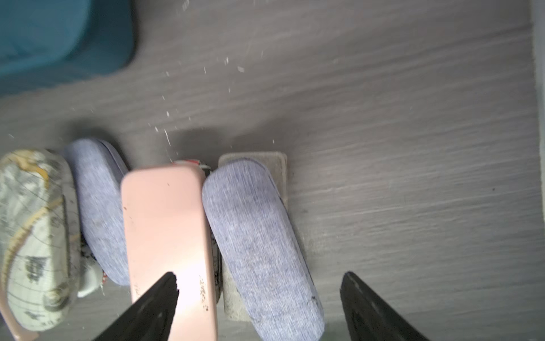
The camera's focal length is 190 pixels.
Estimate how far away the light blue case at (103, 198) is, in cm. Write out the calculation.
Actual span ≈ 15.6 cm
Opposite edges: (89, 138), (124, 285)
Apparent span = sqrt((124 - 89)^2 + (285 - 138)^2) = 151 px
Distance = focal length * actual span / apparent span = 190 * 15.6 / 151 = 19.6 cm
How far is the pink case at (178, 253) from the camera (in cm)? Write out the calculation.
Actual span ≈ 7.3 cm
Opposite edges: (128, 258), (211, 250)
Apparent span = sqrt((211 - 128)^2 + (258 - 250)^2) = 83 px
Distance = focal length * actual span / apparent span = 190 * 7.3 / 83 = 16.7 cm
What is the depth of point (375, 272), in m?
0.209
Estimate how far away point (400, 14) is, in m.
0.185
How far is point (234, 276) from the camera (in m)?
0.156
